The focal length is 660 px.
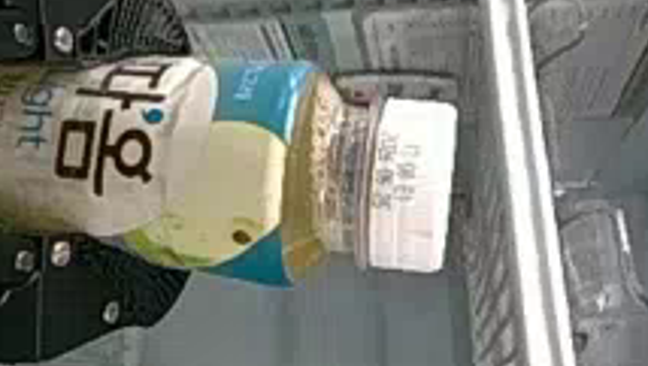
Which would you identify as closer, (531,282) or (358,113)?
(358,113)

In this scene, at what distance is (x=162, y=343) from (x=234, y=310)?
0.066 meters

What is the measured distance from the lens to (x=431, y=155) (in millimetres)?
140

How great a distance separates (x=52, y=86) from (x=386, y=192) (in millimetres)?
77

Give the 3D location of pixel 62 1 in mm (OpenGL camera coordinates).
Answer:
(-54, 38, -140)

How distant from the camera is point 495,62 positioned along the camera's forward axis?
221 mm

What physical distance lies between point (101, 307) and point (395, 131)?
7.5 centimetres

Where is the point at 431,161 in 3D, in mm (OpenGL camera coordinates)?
(23, 5, -140)

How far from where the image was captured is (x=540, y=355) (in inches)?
7.38

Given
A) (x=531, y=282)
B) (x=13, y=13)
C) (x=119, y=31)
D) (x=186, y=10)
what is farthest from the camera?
(x=186, y=10)

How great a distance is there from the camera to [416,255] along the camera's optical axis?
144mm

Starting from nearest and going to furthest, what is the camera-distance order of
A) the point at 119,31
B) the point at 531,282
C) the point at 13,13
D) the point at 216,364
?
the point at 13,13
the point at 119,31
the point at 531,282
the point at 216,364

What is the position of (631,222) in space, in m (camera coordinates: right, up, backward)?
(0.259, -0.034, -0.530)

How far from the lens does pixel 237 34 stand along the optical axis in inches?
12.57

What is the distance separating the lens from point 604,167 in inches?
19.07

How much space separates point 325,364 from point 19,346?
43.8 cm

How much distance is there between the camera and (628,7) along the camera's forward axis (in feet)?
0.942

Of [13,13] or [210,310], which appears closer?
[13,13]

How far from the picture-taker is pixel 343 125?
0.482 ft

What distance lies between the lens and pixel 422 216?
13.9cm

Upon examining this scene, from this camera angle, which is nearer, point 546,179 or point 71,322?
point 71,322

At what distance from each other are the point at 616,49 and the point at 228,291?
38.3 cm

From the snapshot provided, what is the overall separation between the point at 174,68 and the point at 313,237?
0.049 m
